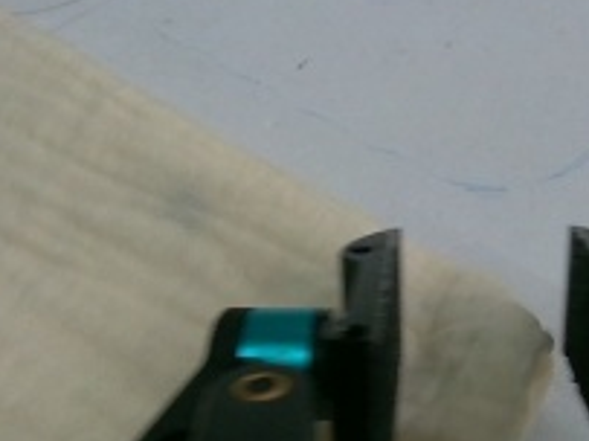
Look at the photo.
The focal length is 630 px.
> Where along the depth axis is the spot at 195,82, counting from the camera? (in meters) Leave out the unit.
0.165
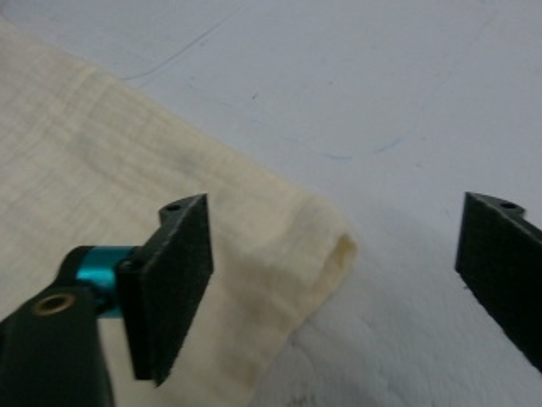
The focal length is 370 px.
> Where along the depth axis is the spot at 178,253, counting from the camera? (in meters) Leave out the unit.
0.080
